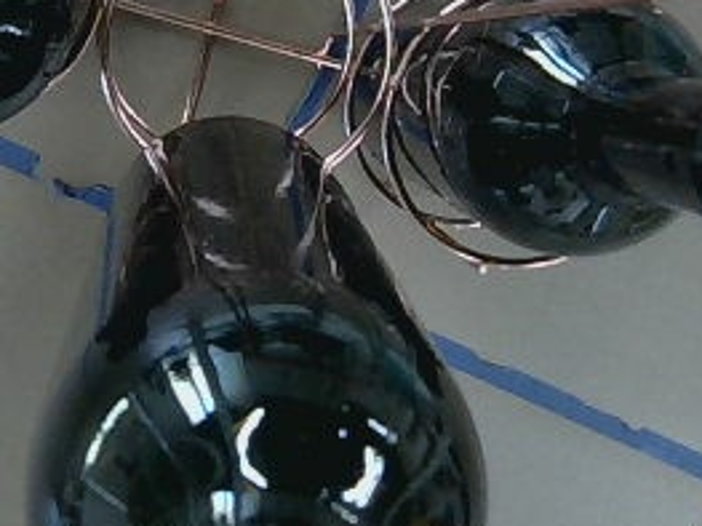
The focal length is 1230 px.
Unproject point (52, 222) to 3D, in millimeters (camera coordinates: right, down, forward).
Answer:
(-115, -15, 467)

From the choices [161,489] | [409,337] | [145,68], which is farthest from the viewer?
[145,68]

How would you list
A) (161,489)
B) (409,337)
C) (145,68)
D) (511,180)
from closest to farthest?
(161,489) → (409,337) → (511,180) → (145,68)

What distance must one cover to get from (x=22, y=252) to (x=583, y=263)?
8.81 inches

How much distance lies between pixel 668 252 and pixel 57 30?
304 millimetres

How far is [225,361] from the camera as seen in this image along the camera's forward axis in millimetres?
179

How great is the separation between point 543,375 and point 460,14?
0.210m

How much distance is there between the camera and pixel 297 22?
1.534 feet

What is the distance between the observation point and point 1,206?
462 mm

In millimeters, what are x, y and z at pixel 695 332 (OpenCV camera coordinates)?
(139, 28, 530)

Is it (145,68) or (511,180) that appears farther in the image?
(145,68)

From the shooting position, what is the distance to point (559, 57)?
0.316 metres

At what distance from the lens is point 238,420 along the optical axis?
17.3cm

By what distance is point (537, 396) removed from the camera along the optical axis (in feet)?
1.719

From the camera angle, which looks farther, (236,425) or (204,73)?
(204,73)

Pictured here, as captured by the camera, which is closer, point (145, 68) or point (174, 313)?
point (174, 313)

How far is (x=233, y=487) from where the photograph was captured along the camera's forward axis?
6.56 inches

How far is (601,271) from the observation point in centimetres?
51.6

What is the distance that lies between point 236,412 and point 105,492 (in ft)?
0.076

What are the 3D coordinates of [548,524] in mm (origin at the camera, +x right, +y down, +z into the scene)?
(81, 109, 538)

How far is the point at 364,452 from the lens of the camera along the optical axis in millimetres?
174

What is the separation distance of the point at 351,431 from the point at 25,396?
33.4cm

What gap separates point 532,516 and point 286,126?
0.645 feet
